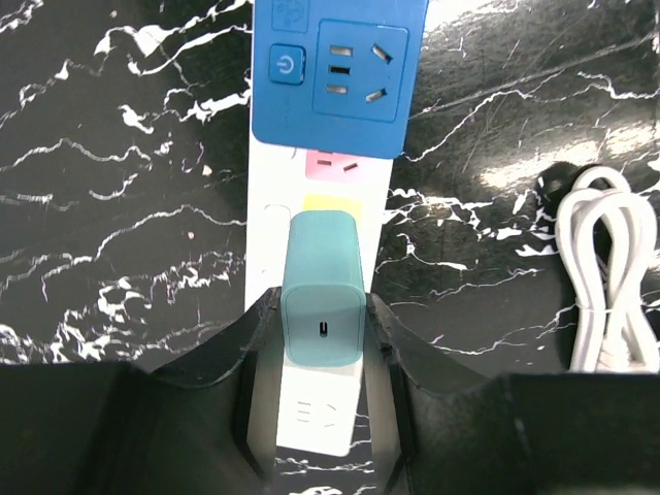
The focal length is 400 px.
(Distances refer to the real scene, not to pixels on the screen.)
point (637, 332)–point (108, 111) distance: 35.6 cm
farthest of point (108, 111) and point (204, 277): point (204, 277)
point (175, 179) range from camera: 26.3 cm
